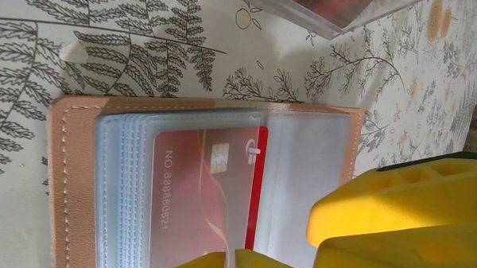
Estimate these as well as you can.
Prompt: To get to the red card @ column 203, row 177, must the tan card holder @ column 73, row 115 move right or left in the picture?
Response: right

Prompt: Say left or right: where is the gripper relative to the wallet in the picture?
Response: right

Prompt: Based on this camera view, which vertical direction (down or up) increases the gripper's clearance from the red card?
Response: down

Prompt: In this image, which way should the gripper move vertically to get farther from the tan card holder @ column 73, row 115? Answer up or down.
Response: down

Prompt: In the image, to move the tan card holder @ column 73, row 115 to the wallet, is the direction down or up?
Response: down

